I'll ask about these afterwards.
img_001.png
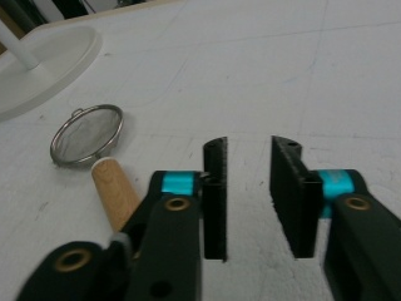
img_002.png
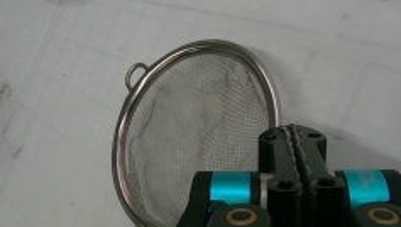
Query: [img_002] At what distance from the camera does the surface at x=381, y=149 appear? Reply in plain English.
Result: 9.5 cm from the camera.
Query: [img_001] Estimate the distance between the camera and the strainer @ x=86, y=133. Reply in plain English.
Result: Looks like 27.1 cm.
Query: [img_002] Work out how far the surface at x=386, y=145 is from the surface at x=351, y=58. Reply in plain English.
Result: ~3.0 cm
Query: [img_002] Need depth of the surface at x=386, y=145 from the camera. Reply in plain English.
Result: It's about 9.5 cm away.
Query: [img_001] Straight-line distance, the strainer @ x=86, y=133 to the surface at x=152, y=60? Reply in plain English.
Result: Around 11.2 cm.
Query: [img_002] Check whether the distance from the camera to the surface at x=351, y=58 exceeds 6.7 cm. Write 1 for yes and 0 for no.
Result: 1
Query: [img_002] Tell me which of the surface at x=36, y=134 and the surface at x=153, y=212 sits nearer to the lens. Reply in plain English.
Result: Closer: the surface at x=153, y=212
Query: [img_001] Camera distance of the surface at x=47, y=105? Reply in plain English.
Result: Maybe 34.4 cm.
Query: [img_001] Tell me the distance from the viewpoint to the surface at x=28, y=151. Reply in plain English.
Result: The camera is 29.1 cm from the surface at x=28, y=151.
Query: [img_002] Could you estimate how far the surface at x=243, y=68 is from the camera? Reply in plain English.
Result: Maybe 13.3 cm.
